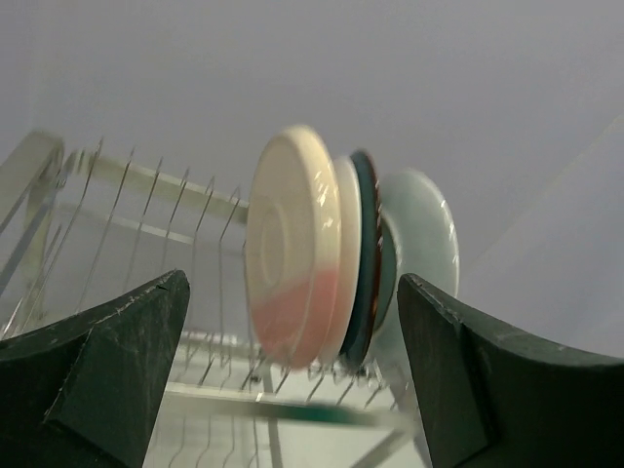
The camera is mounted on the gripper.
Operator: What distance is point (x=61, y=402) from the camera at in centimetres?
Robot: 7.5 cm
Operator: Can you estimate how far point (x=538, y=97) is from point (x=290, y=44) in centimetres?
Robot: 40.2 cm
Operator: Could you work out the distance between point (x=324, y=389) and point (x=61, y=402) in centimetres?
Robot: 78.3 cm
Operator: How much distance separates the camera from point (x=290, y=44) in centimetres?
Robot: 45.4 cm
Operator: Which is further off, point (x=538, y=97) or point (x=438, y=381)?
Robot: point (x=538, y=97)
Operator: What distance is point (x=359, y=451) from the camera at in centimetres?
Robot: 72.6 cm
Operator: So how far away from us is point (x=324, y=389) in this picture in centimetres?
Robot: 79.8 cm
Operator: How much distance separates the camera from point (x=474, y=351) in centimetres?
Robot: 8.1 cm
